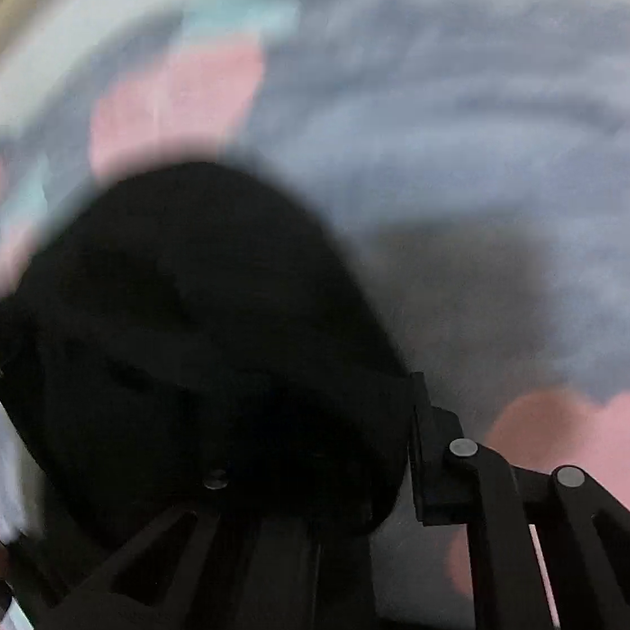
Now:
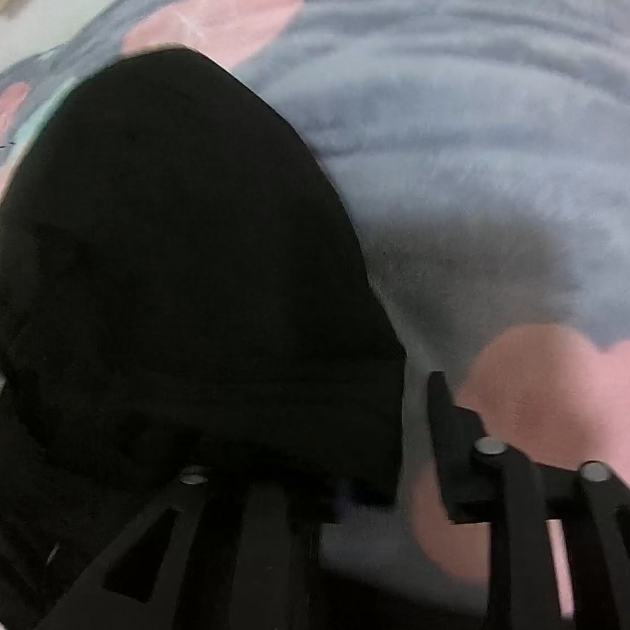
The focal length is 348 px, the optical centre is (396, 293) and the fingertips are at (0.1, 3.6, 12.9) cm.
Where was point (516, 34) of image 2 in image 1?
[491, 77]
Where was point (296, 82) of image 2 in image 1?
[281, 160]
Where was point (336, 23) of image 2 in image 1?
[305, 85]
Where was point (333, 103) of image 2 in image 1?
[322, 184]
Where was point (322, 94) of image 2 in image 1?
[308, 174]
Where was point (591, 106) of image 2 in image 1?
[573, 150]
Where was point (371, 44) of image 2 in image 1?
[347, 109]
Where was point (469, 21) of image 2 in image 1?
[442, 68]
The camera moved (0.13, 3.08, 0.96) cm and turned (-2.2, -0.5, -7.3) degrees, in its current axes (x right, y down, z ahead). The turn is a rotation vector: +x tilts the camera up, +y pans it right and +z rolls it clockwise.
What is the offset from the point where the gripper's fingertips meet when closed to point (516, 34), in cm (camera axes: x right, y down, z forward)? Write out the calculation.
Match in image 1: (491, 77)
Lens distortion: too large to triangulate
Estimated depth ≈ 16.4 cm
Right of the camera ≈ 7.6 cm
Down from the camera ≈ -16.3 cm
Offset = (right, down, depth) − fingertips = (7.6, -16.3, 16.4) − (0.1, 3.6, 12.9) = (7.5, -19.9, 3.5) cm
Would the fingertips close on that exact spot? no
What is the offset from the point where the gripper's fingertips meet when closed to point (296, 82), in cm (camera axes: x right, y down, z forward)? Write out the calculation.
Match in image 1: (281, 160)
Lens distortion: too large to triangulate
Estimated depth ≈ 16.5 cm
Right of the camera ≈ -5.7 cm
Down from the camera ≈ -12.0 cm
Offset = (right, down, depth) − fingertips = (-5.7, -12.0, 16.5) − (0.1, 3.6, 12.9) = (-5.8, -15.6, 3.6) cm
Would the fingertips close on that exact spot? no
